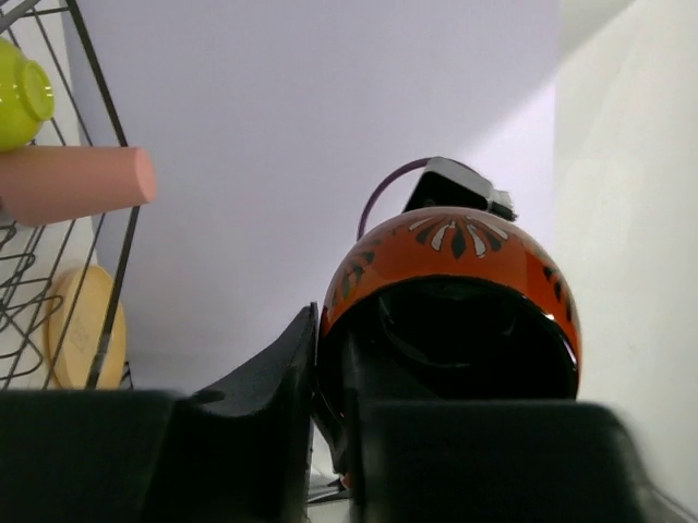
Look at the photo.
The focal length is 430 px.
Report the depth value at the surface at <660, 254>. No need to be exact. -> I'd say 40 in.
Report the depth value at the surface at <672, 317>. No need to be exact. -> I'd say 42 in.
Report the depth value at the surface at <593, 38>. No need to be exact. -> I'd say 34 in.
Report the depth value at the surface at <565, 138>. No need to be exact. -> I'd say 36 in.
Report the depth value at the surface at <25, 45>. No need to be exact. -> I'd say 21 in.
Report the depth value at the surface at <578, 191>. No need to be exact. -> I'd say 37 in.
